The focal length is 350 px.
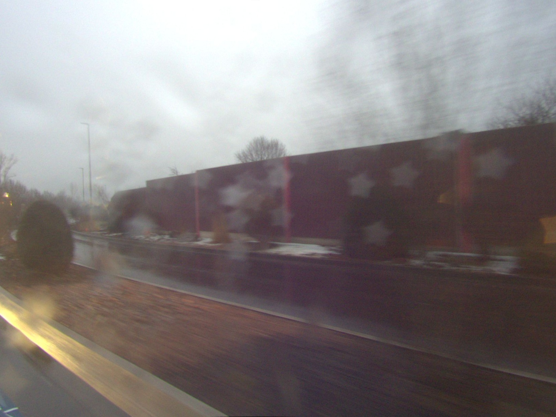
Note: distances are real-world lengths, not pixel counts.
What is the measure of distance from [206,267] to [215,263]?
76 cm

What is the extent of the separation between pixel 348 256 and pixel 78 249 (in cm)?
676

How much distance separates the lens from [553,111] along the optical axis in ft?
6.40

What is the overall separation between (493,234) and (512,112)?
2.13ft

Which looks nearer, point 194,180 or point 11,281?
point 11,281

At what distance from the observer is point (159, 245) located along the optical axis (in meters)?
14.8

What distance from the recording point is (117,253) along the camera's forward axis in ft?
70.9

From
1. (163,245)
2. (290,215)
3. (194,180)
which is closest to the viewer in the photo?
(290,215)

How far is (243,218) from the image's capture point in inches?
490

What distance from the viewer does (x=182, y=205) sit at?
18.3 meters

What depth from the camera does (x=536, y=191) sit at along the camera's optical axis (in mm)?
2112

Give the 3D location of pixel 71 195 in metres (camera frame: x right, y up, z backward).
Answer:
(-31.20, 1.95, -50.51)

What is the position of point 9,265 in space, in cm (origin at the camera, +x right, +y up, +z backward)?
(-726, -150, -895)

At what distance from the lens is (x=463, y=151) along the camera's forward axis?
6.61 ft

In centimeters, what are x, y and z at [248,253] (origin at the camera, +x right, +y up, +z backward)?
(-97, -142, -1128)

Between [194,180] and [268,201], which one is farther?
[194,180]

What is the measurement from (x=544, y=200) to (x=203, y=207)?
15.7m

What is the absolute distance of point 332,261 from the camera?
9.29m

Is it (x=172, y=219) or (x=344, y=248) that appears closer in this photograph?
(x=344, y=248)

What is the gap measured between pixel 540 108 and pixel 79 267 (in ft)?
31.4

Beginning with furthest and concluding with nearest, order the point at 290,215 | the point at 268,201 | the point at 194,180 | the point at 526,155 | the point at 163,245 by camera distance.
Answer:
1. the point at 194,180
2. the point at 163,245
3. the point at 290,215
4. the point at 268,201
5. the point at 526,155

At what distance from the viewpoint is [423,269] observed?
7931 mm

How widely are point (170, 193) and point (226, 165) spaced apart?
5.32 meters
